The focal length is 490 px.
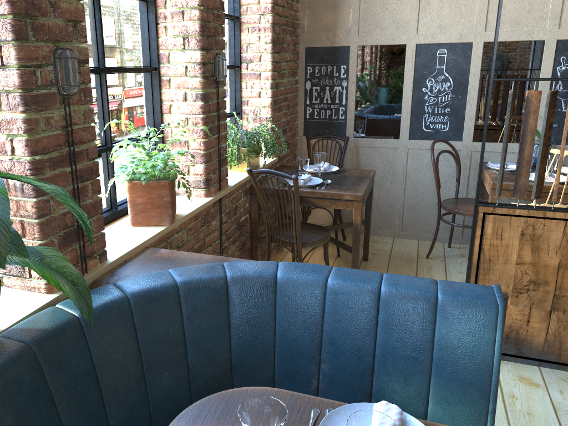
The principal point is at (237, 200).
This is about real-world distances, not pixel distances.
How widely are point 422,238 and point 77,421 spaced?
3.58 m

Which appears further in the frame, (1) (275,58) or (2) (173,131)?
(1) (275,58)

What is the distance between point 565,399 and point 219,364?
1.72 metres

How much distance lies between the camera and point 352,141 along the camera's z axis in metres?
4.26

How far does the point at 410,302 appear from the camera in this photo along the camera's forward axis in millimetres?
1518

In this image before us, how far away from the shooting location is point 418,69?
12.9ft

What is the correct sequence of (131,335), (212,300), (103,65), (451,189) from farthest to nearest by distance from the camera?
1. (451,189)
2. (103,65)
3. (212,300)
4. (131,335)

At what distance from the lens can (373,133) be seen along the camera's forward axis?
165 inches

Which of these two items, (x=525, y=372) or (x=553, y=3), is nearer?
(x=525, y=372)

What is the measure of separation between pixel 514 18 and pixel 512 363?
2.53 m

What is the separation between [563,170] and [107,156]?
315cm

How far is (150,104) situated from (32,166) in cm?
121

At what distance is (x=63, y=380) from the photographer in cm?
132

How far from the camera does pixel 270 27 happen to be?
348 centimetres

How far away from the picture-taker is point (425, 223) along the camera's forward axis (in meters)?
4.23

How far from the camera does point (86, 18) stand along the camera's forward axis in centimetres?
204

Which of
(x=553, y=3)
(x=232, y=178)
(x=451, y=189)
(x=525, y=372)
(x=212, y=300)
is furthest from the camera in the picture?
(x=451, y=189)

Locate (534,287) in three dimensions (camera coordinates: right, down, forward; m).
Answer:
(1.46, 0.43, 2.40)

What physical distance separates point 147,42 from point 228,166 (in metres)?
1.08

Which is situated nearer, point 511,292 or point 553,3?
point 511,292

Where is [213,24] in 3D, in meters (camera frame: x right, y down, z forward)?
(-0.13, -0.92, 2.56)

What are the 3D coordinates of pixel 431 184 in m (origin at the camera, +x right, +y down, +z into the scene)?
(1.64, -0.13, 4.13)

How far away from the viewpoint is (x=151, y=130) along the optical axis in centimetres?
226
